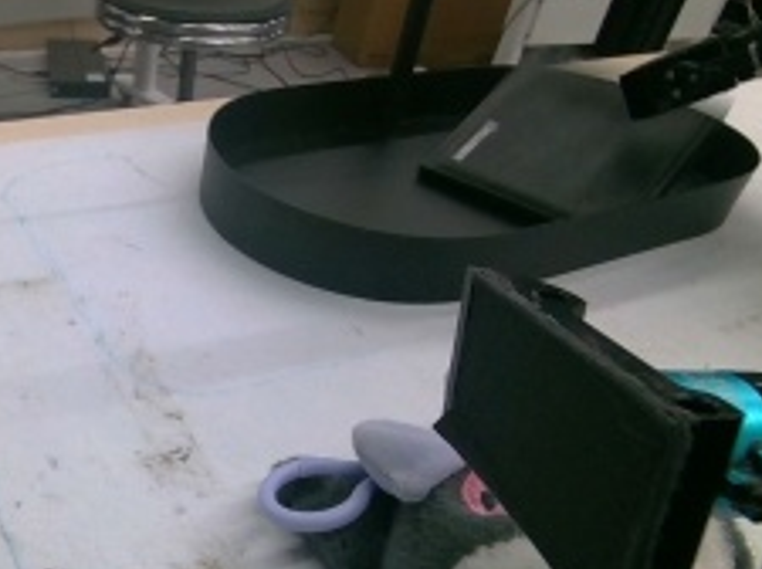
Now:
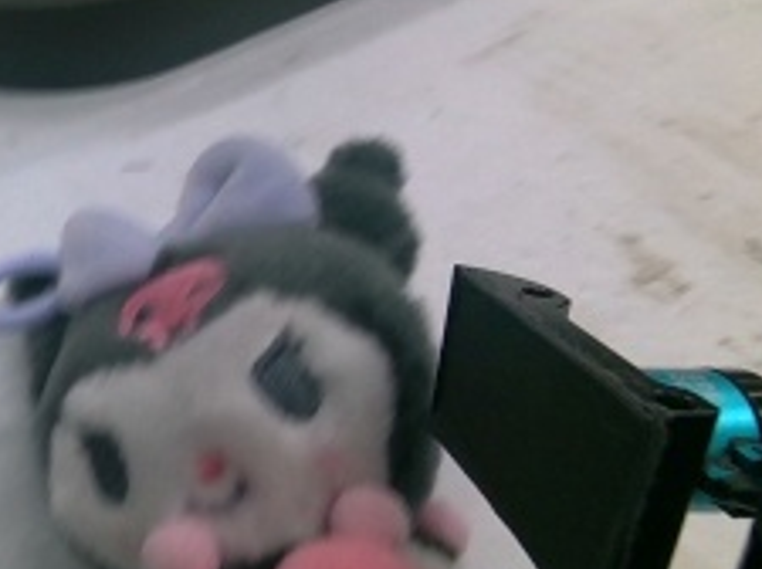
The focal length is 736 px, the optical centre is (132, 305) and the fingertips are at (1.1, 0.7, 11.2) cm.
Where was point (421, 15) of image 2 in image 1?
[669, 287]
